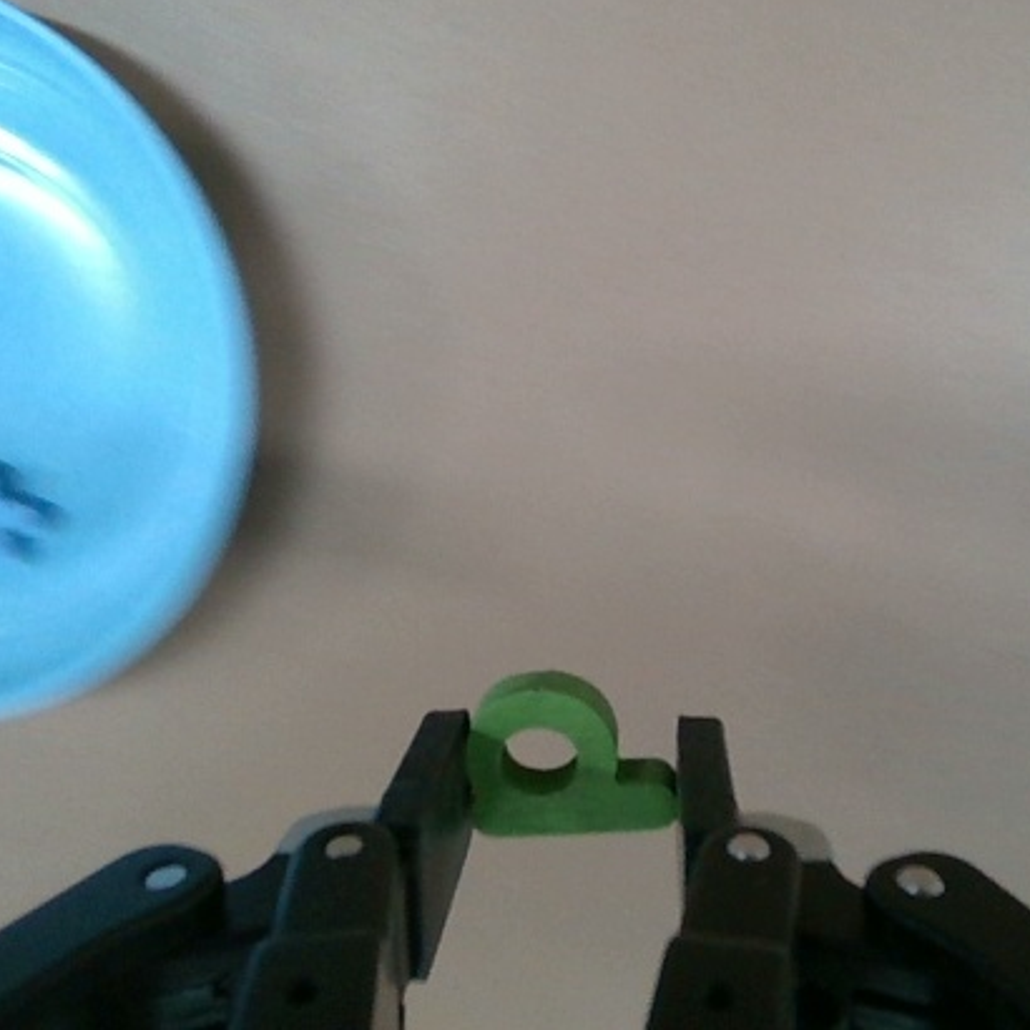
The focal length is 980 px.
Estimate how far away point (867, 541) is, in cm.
28.0
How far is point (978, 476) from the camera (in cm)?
27.6
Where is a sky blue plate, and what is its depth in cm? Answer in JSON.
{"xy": [38, 357], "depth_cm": 27.1}
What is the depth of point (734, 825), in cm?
12.2
